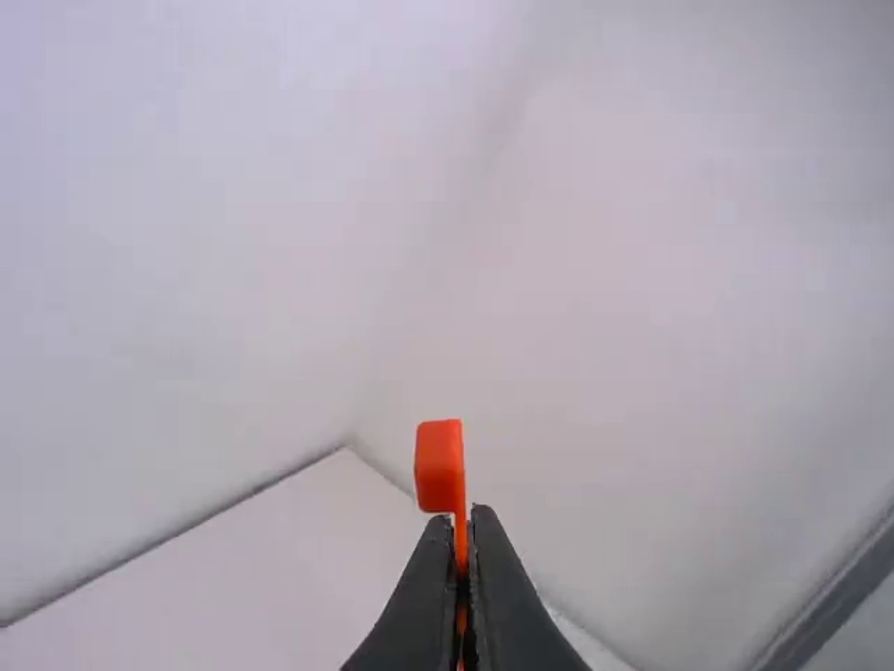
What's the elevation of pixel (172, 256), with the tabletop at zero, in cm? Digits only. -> 36.5
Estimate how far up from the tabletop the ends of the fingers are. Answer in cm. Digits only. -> 47.7
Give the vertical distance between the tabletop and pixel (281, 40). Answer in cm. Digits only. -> 55.7
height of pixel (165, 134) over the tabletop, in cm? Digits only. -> 45.8
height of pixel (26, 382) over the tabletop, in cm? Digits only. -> 25.9
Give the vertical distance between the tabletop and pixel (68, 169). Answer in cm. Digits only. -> 41.7
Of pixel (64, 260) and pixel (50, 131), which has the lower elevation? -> pixel (64, 260)
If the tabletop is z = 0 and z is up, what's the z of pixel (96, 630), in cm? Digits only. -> 0.0
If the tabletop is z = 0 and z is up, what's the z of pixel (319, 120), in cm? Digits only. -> 51.8
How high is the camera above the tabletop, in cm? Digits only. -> 52.7
